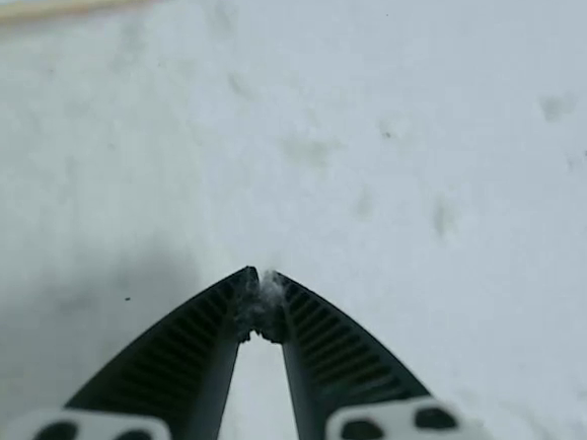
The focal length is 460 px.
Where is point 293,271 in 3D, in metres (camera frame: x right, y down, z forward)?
(0.000, 0.016, 0.143)

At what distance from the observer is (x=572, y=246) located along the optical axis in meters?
0.186

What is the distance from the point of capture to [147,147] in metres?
0.133

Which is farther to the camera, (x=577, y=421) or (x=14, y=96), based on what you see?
(x=577, y=421)

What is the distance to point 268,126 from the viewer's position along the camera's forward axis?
14.7cm

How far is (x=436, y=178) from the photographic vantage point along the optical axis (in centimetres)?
16.8

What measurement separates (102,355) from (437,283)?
109 mm

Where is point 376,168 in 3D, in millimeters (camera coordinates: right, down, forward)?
(29, -18, 160)

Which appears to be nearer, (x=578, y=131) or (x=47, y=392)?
(x=47, y=392)

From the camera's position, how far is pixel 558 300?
18.0cm

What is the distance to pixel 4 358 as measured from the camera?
113mm

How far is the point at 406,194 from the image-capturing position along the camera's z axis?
0.162 meters

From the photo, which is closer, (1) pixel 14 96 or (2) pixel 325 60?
(1) pixel 14 96

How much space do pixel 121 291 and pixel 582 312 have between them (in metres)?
0.170

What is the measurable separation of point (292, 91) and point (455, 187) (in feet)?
0.227

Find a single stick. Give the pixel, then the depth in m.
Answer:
[71,6], 0.130 m

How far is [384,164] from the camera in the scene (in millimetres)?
161

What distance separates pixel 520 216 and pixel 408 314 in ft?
0.207
